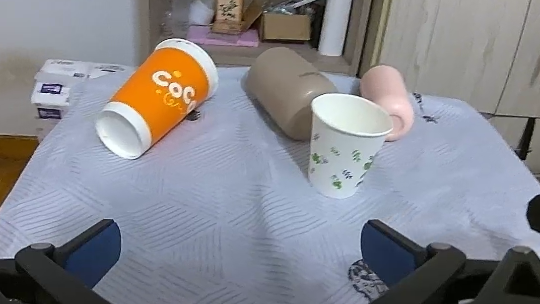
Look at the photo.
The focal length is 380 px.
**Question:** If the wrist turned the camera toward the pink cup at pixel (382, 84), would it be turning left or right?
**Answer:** right

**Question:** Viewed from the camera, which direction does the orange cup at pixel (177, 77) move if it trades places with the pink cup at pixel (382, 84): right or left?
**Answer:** right

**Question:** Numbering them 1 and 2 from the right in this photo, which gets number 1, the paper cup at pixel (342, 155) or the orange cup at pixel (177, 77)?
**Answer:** the paper cup

